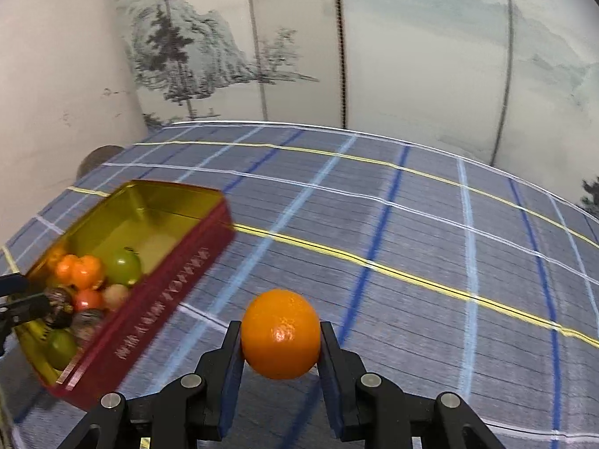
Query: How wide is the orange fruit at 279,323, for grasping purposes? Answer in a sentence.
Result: The span of the orange fruit at 279,323 from edge to edge is 31 millimeters.
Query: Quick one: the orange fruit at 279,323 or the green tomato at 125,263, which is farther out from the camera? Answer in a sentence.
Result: From the camera's viewpoint, the farther of the green tomato at 125,263 and the orange fruit at 279,323 is the green tomato.
